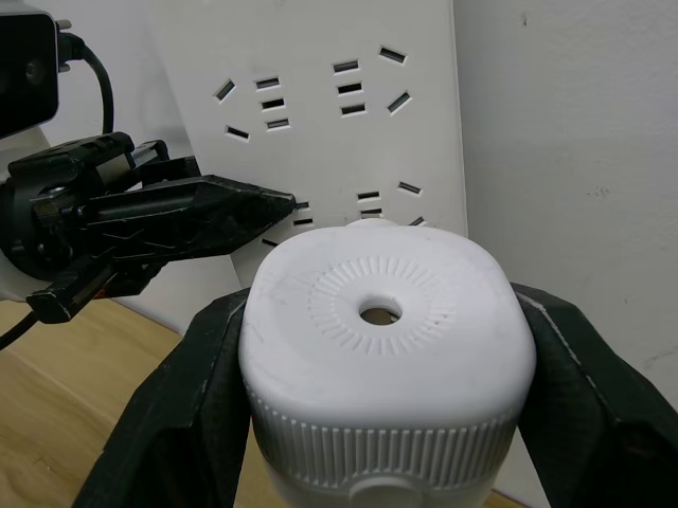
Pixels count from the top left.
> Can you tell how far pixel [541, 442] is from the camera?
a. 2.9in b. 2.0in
a. 2.9in
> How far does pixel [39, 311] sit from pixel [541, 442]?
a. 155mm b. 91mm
a. 155mm
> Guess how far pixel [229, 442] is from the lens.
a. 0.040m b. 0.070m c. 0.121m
b. 0.070m
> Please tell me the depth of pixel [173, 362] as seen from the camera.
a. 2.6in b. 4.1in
a. 2.6in
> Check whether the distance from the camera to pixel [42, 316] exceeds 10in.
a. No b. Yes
a. No
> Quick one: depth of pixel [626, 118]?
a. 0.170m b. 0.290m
a. 0.170m
